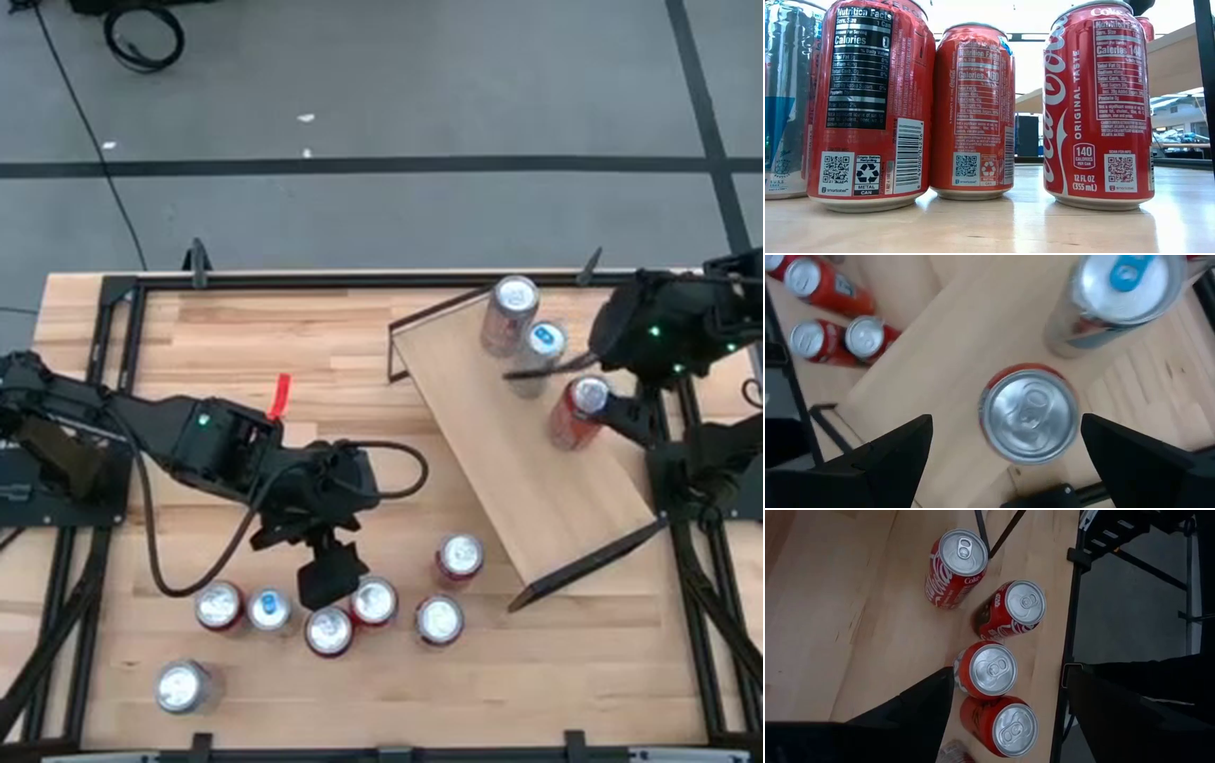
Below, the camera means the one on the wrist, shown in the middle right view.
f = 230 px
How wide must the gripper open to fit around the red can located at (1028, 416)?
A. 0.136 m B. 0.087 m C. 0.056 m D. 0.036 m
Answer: C. 0.056 m
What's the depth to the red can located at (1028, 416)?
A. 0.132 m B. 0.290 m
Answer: A. 0.132 m
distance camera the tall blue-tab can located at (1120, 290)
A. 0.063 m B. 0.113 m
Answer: B. 0.113 m
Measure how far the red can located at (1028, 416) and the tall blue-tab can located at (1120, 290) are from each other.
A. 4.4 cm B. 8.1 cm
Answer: B. 8.1 cm
